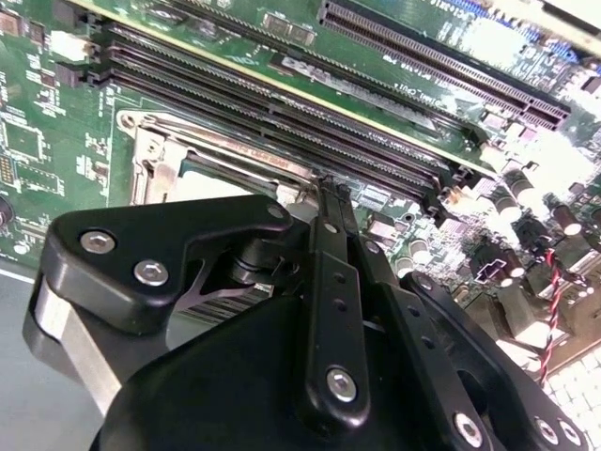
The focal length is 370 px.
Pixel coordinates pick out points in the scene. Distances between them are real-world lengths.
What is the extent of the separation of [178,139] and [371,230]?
3.54 inches

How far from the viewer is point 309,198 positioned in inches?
6.31

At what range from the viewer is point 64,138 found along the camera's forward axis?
160 millimetres

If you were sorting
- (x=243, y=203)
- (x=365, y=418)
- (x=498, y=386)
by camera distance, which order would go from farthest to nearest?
1. (x=243, y=203)
2. (x=498, y=386)
3. (x=365, y=418)

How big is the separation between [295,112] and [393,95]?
1.41 inches

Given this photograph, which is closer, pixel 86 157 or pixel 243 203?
pixel 243 203

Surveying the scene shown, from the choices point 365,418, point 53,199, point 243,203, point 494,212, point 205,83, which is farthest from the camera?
point 53,199

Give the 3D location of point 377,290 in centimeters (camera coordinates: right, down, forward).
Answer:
(2.1, 1.8, 10.2)

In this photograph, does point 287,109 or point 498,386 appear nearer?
point 498,386

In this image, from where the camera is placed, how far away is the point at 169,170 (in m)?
0.155

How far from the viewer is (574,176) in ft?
0.480

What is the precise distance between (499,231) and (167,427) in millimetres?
159

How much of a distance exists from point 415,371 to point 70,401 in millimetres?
179

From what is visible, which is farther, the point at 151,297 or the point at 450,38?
the point at 450,38

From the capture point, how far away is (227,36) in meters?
0.115

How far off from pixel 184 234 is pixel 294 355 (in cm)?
3.8

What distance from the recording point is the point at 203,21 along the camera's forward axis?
0.378 ft

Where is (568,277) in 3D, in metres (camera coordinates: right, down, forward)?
(0.117, 0.024, 0.160)

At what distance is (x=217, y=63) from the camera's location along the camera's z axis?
0.427ft

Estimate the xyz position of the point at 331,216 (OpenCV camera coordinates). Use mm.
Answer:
(11, -2, 134)

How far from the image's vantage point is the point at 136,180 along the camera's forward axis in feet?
0.532

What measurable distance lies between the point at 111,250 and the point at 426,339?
71mm

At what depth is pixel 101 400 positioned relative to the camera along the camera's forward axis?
0.216 feet
